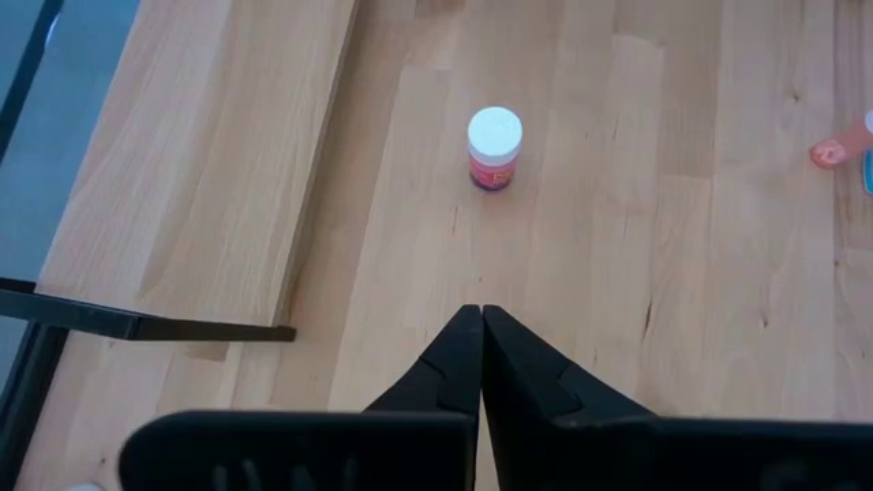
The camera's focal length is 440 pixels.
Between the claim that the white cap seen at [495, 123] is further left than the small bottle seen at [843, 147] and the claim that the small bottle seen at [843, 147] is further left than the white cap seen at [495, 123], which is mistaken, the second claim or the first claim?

the second claim

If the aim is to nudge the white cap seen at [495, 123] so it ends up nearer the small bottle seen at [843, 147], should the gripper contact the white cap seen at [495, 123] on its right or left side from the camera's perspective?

left

